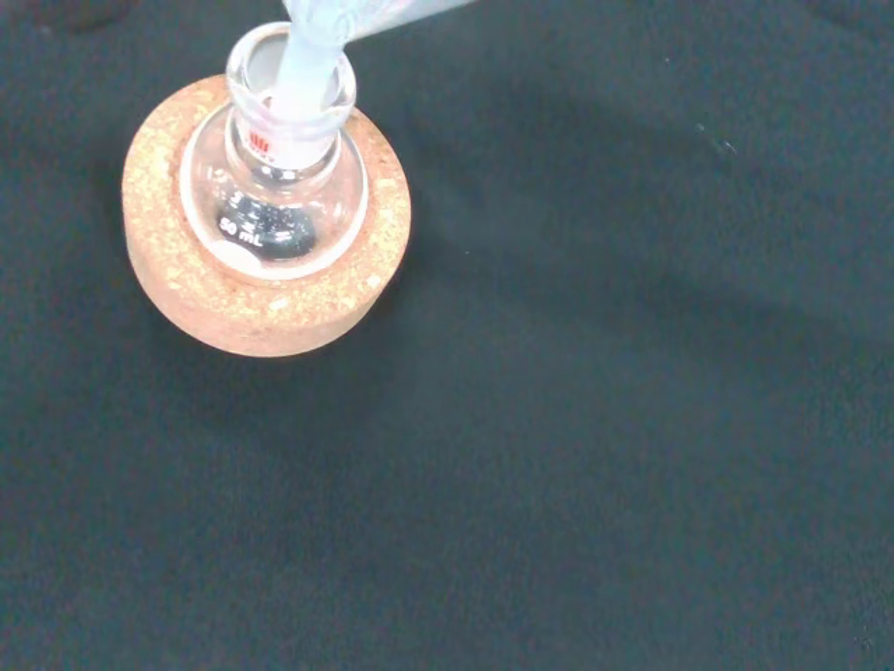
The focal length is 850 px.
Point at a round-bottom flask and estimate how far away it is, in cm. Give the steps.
Location: (274, 189)
Edges: (205, 120), (367, 198)
Span in pixels = sqrt((367 - 205)^2 + (198 - 120)^2) = 180 px
True span ≈ 4.7 cm
Distance = focal length * true span / span in pixels = 850 * 4.7 / 180 = 22.2 cm
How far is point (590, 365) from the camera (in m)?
0.285
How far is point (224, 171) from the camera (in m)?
0.220
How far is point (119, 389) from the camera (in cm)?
23.7
